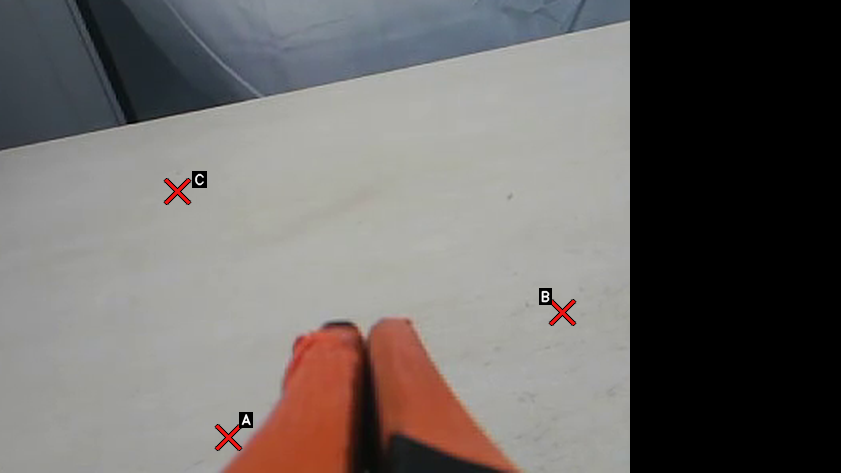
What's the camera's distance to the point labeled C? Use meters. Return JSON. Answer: {"value_m": 0.609}
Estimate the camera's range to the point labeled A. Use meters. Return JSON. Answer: {"value_m": 0.390}
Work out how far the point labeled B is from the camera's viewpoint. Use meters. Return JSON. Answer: {"value_m": 0.402}
